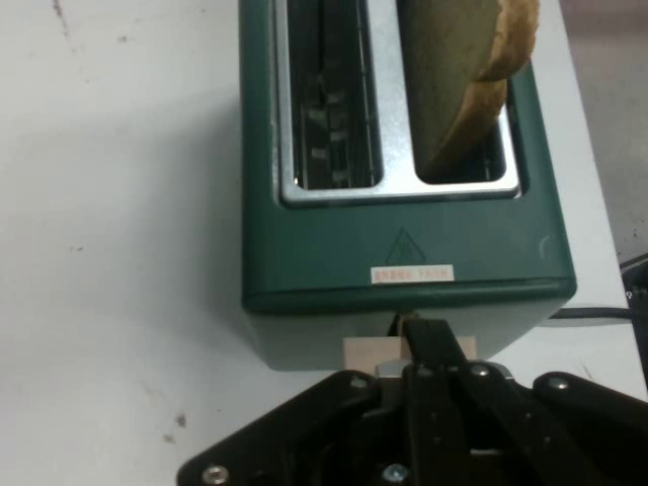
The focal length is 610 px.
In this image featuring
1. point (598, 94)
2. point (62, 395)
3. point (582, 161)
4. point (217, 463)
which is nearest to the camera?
point (217, 463)

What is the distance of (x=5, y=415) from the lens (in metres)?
0.371

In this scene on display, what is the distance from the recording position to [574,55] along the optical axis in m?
1.157

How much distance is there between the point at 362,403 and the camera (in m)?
0.131

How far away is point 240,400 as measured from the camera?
0.373 metres

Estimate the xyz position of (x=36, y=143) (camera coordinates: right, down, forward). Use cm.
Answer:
(-20.2, -7.0, 43.5)

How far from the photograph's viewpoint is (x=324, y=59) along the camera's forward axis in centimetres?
36.2

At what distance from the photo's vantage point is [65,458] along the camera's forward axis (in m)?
0.362

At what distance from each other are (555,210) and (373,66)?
96 millimetres

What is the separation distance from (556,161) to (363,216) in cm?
25.1

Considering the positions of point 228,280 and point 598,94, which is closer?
point 228,280

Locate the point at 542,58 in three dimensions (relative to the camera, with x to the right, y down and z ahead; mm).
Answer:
(161, -136, 457)

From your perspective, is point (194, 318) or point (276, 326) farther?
point (194, 318)

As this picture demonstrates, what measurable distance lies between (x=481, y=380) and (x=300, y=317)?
10.3 cm

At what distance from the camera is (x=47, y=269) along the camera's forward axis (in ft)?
1.320

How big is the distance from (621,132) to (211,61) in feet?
2.911

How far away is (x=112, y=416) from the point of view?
37.0 cm

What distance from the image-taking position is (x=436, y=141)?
268 millimetres

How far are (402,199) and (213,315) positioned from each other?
0.652ft

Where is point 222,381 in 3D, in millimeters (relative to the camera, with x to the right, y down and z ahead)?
(-63, 85, 376)

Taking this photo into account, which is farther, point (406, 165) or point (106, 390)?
point (106, 390)

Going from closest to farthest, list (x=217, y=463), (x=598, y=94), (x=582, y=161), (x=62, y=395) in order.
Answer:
(x=217, y=463), (x=62, y=395), (x=582, y=161), (x=598, y=94)

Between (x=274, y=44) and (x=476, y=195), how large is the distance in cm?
11.4
